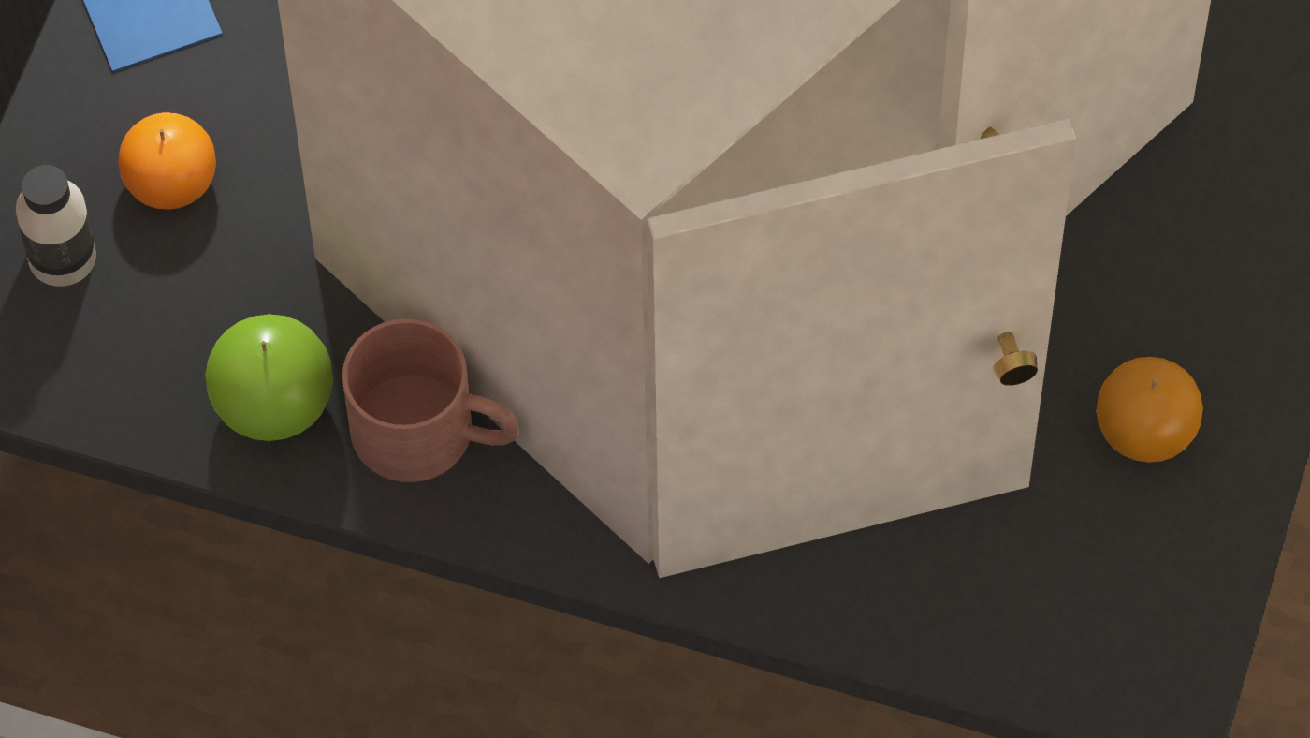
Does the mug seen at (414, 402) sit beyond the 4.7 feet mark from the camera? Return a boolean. true
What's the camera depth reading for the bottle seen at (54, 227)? 10.4 feet
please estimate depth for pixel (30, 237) 10.4 feet
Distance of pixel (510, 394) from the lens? 10.2 feet
